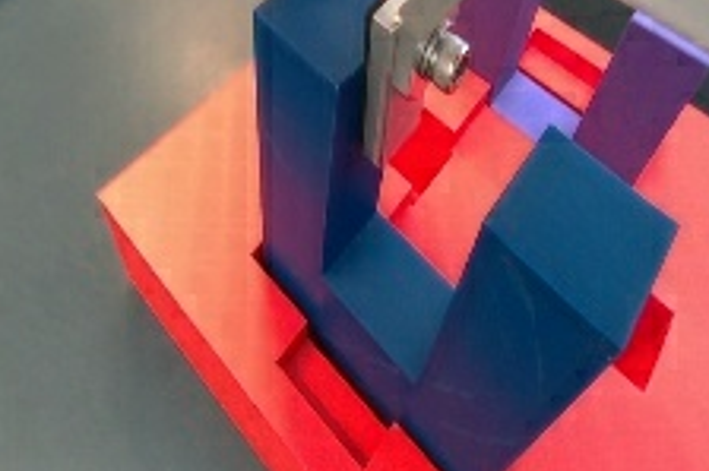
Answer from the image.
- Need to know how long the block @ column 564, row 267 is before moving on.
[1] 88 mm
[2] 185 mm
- 1
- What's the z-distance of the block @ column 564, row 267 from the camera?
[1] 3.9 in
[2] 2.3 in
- 1
